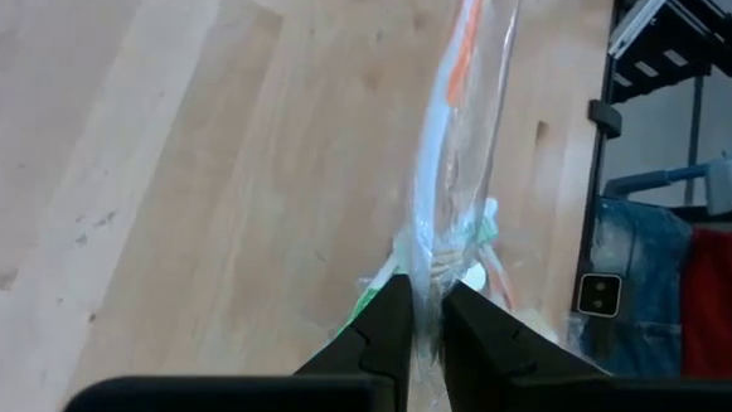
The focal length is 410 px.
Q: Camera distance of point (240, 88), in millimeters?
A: Approximately 318 mm.
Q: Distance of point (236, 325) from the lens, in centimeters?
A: Approximately 29.6 cm.
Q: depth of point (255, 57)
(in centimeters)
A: Approximately 32.6 cm.
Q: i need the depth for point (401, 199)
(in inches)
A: Approximately 14.3 in.
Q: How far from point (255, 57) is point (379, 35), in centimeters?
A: Approximately 11.7 cm.
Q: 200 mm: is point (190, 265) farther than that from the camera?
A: Yes.
